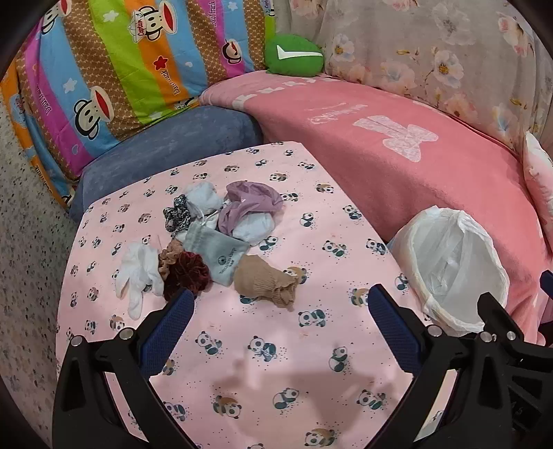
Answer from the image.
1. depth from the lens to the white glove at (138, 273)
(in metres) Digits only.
0.270
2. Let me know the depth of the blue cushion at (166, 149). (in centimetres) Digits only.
60.1
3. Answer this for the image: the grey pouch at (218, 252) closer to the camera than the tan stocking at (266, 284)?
no
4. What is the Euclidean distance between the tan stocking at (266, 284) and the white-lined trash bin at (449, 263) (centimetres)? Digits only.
42.9
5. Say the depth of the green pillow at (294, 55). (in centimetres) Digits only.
90.8
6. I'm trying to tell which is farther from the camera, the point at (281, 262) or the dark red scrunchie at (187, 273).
point at (281, 262)
